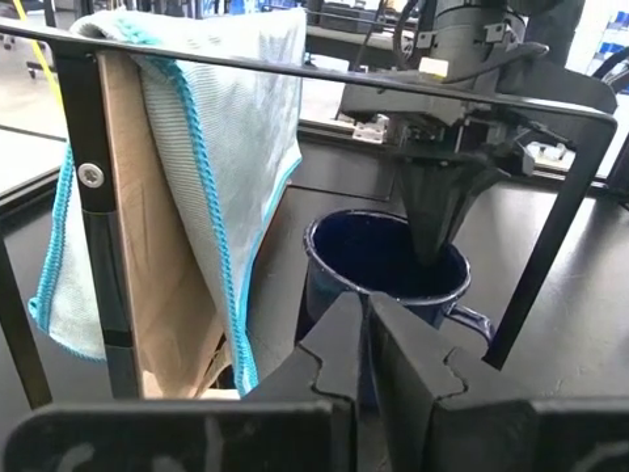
Are my fingertips within 0.4 m of the navy mug at pixel 357,241?

Yes

how much up/down does the arm need to go, in the gripper frame, to face the handle at pixel 461,315 straight on

0.071 m down

quick check: the handle at pixel 461,315 left or right of the tool tip

Right

camera to the handle at pixel 461,315 distance pls

0.249 m

